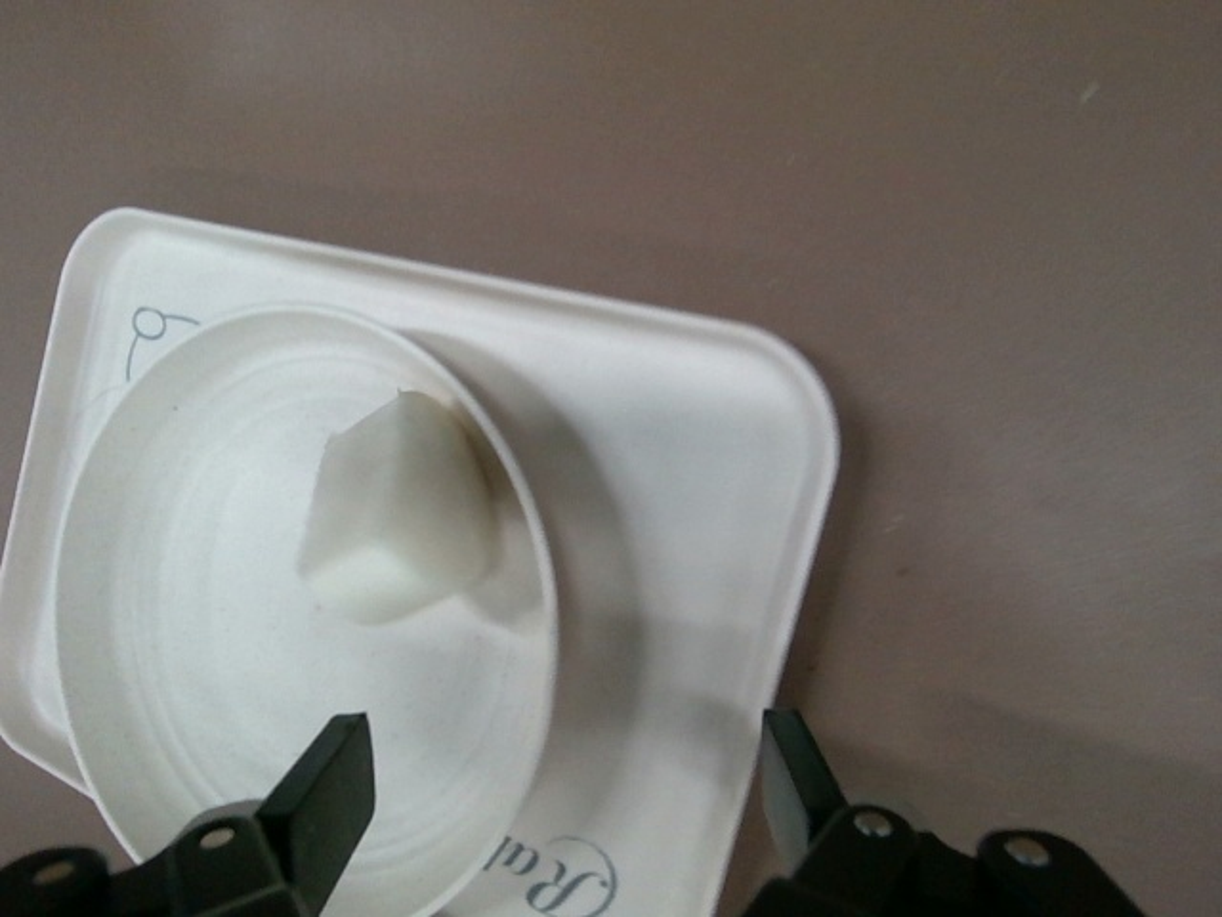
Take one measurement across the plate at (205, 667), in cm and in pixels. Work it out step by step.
Actual size ≈ 17.3 cm
Edge pixels: (255, 798), (392, 332)
Apparent size = √((392 − 255)² + (798 − 332)²) = 486 px
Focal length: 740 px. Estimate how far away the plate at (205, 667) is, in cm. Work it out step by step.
Distance = focal length × actual size ÷ apparent size = 740 × 17.3 ÷ 486 = 26.3 cm
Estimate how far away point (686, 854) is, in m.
0.208
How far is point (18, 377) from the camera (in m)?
0.320
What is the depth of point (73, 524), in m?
0.282
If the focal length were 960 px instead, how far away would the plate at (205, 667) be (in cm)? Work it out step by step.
Distance = focal length × actual size ÷ apparent size = 960 × 17.3 ÷ 486 = 34.2 cm
